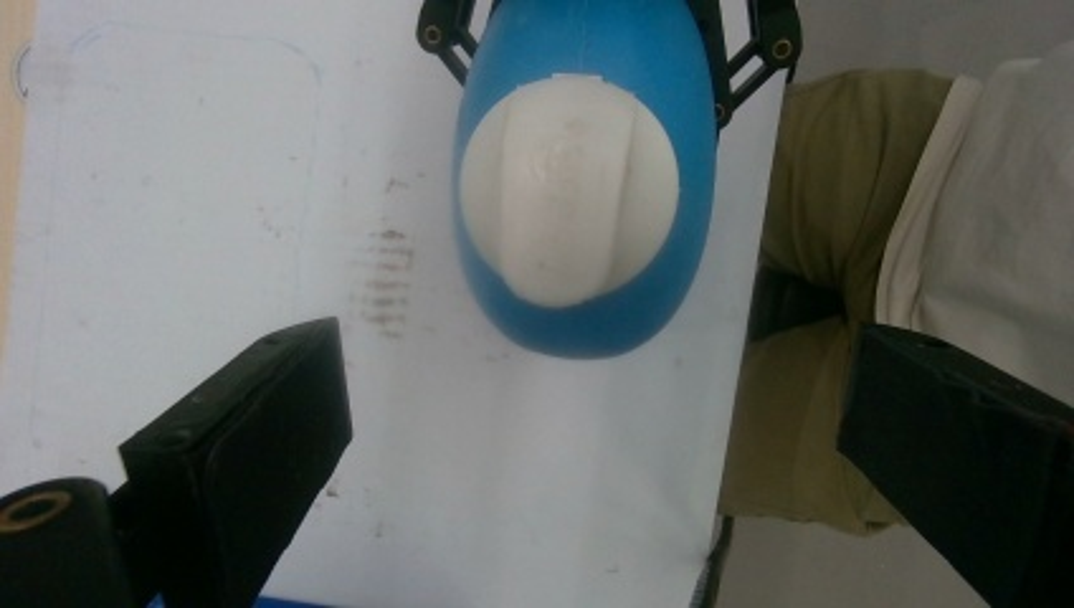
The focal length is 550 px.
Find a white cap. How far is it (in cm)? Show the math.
Pixel: (571, 191)
Edges: (485, 256), (652, 117)
Apparent size = √((652 − 485)² + (256 − 117)²) = 217 px
True size ≈ 3.1 cm
Depth = focal length × true size / apparent size = 550 × 3.1 / 217 = 7.9 cm
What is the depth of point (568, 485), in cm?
36.9
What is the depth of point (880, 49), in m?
0.968
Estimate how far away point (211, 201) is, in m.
0.370
